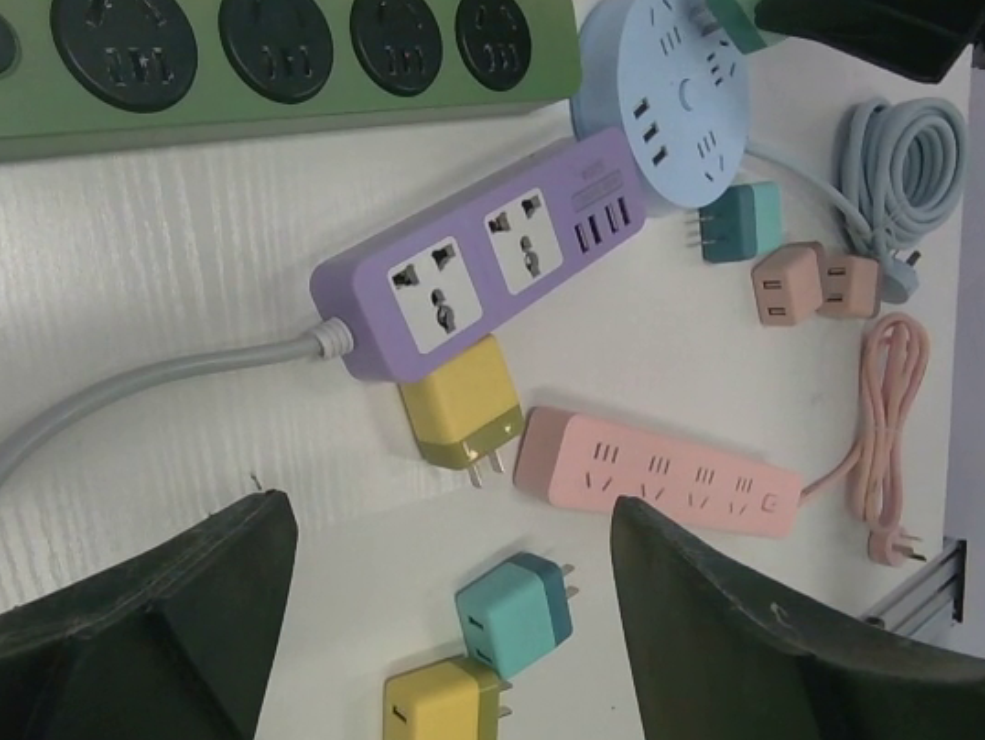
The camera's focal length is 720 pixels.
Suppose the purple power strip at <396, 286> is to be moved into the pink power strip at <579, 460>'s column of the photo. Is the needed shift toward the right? yes
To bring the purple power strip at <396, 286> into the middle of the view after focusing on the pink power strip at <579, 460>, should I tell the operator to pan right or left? left
